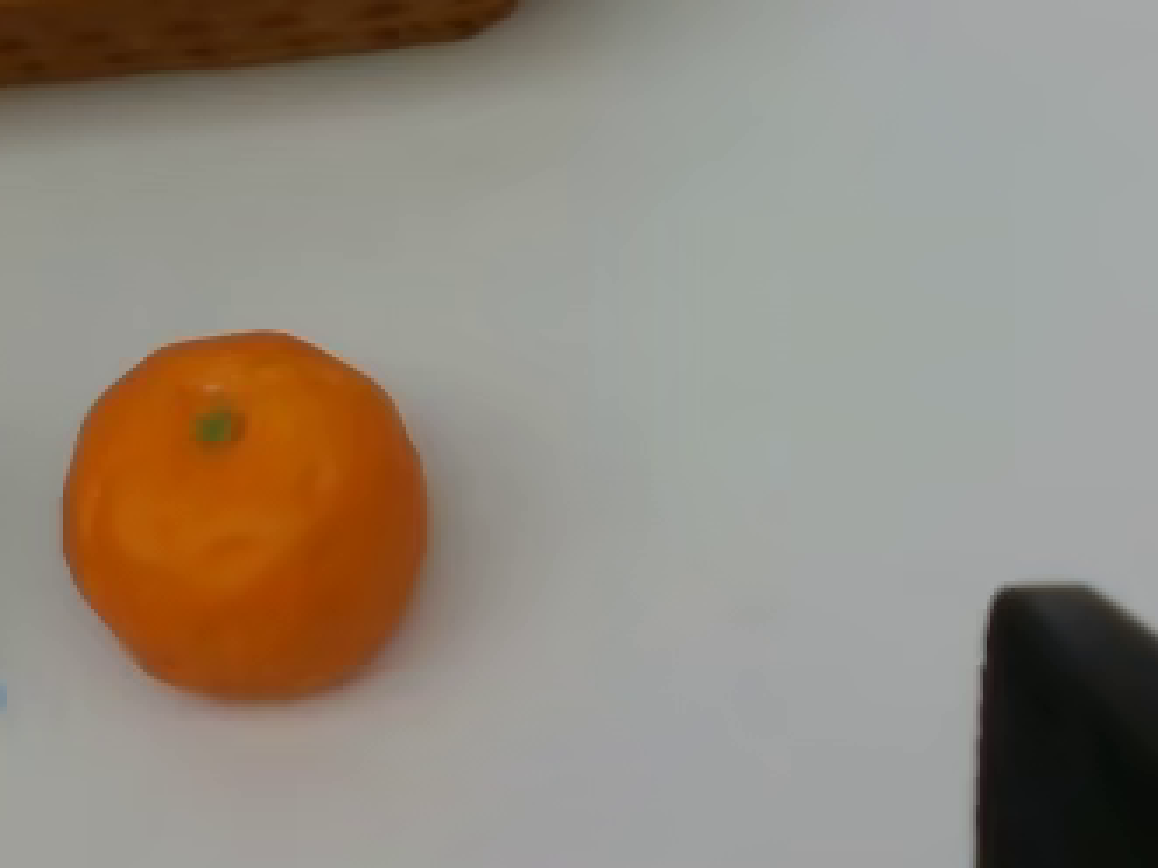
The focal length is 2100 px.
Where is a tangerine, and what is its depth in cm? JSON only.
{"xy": [246, 509], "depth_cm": 39.0}
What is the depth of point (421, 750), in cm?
41.1
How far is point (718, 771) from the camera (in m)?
0.400
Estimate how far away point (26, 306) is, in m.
0.502
